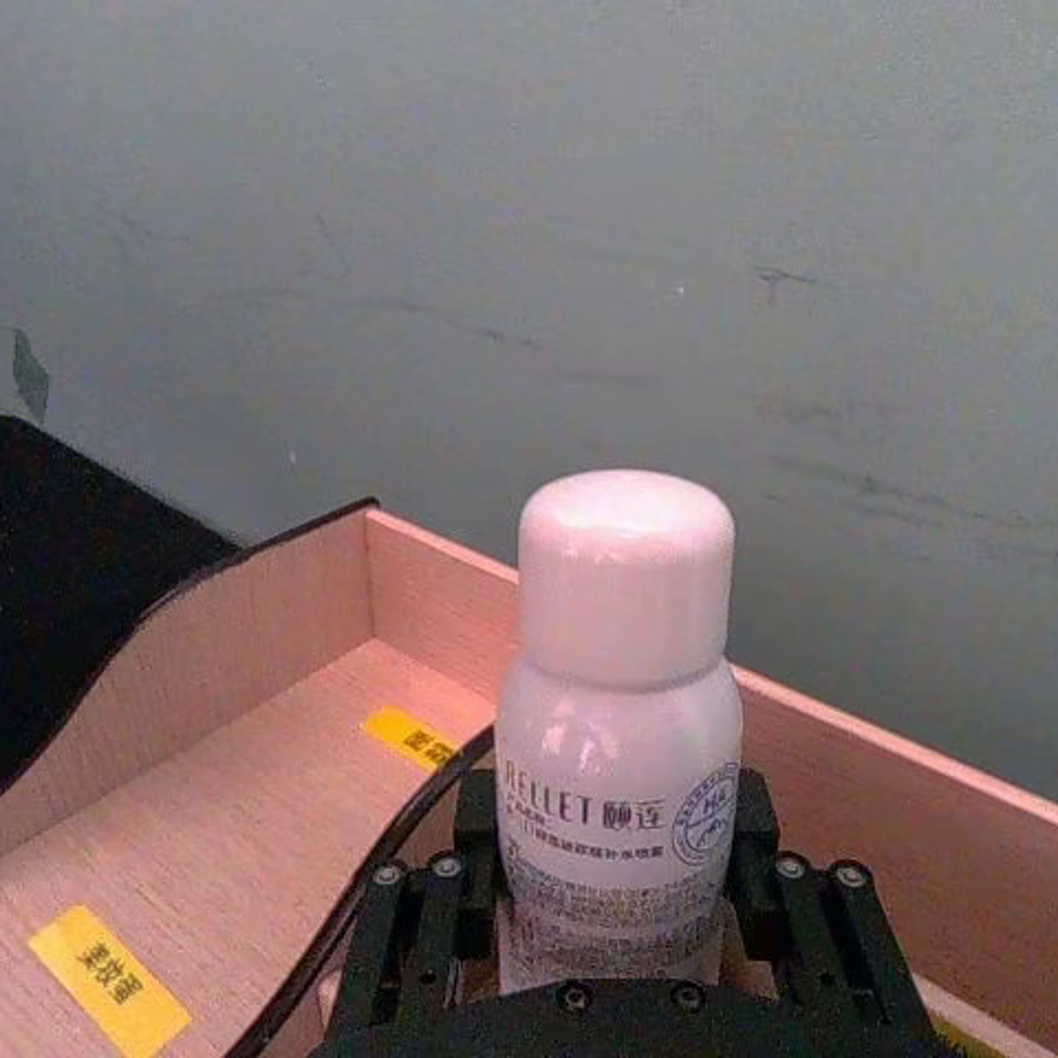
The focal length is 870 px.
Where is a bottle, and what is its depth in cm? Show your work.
Location: (618, 726)
Opposite edges: (497, 731), (741, 731)
Apparent span = 741 - 497 = 244 px
True span ≈ 3.7 cm
Distance = focal length × true span / apparent span = 870 × 3.7 / 244 = 13.2 cm
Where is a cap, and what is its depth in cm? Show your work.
Location: (624, 549)
Opposite edges: (521, 577), (730, 577)
Apparent span = 730 - 521 = 209 px
True span ≈ 3.0 cm
Distance = focal length × true span / apparent span = 870 × 3.0 / 209 = 12.5 cm
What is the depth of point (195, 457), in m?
0.555
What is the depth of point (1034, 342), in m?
0.231
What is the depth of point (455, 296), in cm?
35.8
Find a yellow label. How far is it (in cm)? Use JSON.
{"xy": [128, 1003], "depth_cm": 20.0}
